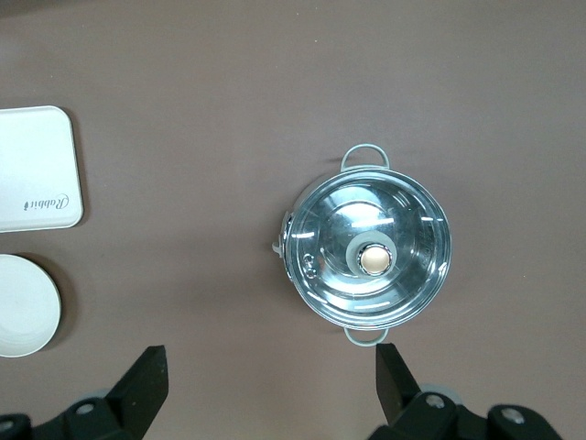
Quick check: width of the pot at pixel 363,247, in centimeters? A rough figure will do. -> The pot at pixel 363,247: about 25 cm.
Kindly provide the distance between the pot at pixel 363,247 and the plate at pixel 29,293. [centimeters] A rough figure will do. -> Roughly 64 cm in a straight line.
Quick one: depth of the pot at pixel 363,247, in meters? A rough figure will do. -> 0.48 m, roughly.
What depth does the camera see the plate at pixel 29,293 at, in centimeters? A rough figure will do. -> The plate at pixel 29,293 sits about 67 cm away.
